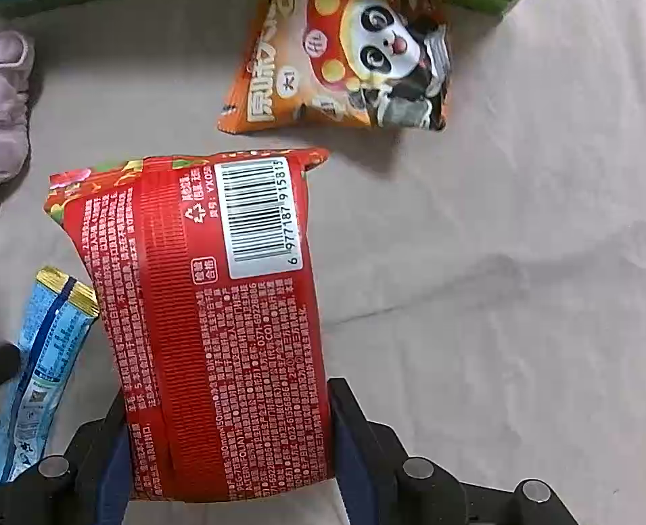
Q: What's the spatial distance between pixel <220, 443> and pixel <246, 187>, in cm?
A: Roughly 6.0 centimeters.
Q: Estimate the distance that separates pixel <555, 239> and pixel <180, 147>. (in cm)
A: Looks like 18.2 centimeters.
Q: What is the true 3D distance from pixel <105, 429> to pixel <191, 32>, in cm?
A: About 17.6 centimeters.
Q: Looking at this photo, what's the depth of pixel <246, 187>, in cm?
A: Roughly 9.3 centimeters.
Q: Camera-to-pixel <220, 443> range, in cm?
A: The depth is 8.8 centimeters.
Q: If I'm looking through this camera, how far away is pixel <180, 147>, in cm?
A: About 17.1 centimeters from the camera.
